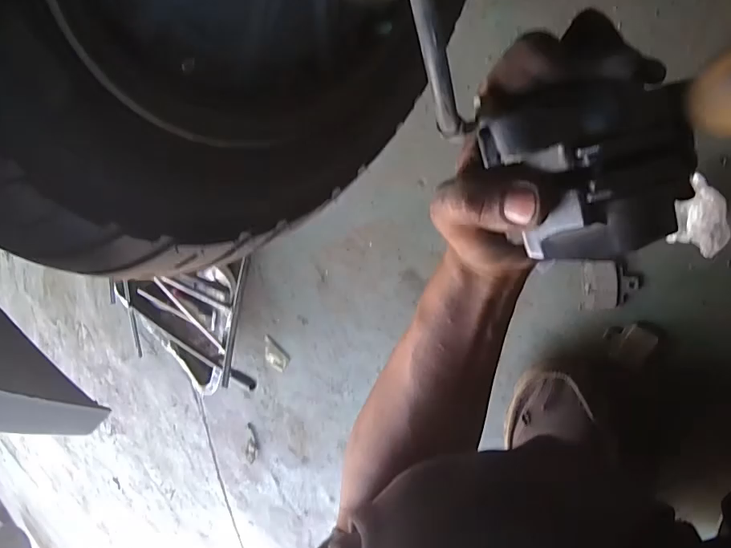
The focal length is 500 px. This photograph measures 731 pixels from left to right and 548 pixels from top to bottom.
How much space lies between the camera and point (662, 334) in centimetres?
38.9

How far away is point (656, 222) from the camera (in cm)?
16.6

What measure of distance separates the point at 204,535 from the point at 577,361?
870 mm

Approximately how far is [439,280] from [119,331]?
743mm

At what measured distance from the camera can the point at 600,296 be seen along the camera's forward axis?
0.408m

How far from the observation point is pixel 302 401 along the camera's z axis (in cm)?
63.8

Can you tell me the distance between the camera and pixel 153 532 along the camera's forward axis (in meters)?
1.060

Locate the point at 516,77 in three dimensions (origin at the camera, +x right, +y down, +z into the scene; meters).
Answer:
(0.057, -0.081, 0.184)

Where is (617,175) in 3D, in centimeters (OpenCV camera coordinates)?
(8.8, -3.6, 15.7)

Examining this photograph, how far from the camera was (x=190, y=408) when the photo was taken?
77.2cm

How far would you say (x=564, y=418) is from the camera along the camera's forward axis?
420 millimetres

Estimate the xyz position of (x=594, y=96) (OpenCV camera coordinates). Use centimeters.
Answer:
(7.8, -6.5, 15.6)

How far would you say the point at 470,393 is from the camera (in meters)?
0.300

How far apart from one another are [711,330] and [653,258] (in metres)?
0.088

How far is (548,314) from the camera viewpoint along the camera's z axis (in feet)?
1.458
